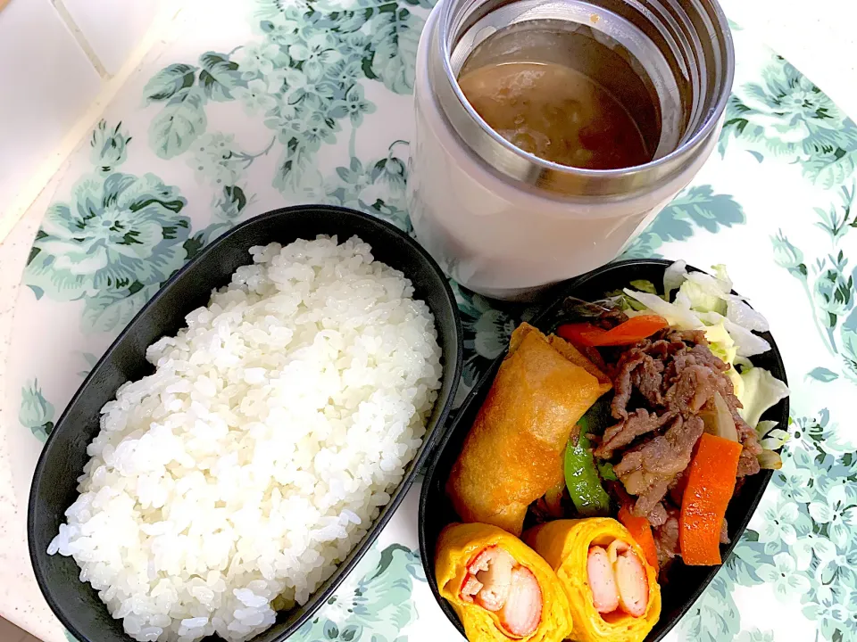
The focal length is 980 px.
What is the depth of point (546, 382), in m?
0.325
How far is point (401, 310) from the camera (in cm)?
35.0
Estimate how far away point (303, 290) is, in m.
0.347
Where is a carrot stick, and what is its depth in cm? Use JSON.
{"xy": [707, 498], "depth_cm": 32.8}
